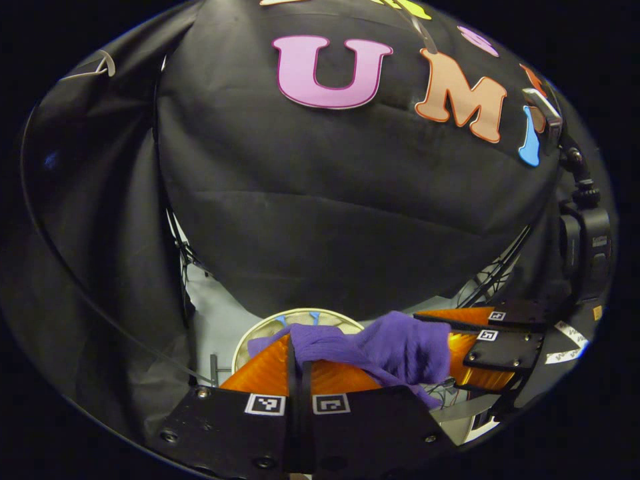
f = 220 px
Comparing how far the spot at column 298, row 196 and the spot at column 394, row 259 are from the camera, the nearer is the spot at column 298, row 196.
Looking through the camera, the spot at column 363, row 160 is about forty-seven centimetres away.
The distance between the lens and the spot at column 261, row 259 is sixty-three centimetres.
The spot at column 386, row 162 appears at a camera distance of forty-seven centimetres.
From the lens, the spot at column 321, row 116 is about forty-two centimetres away.
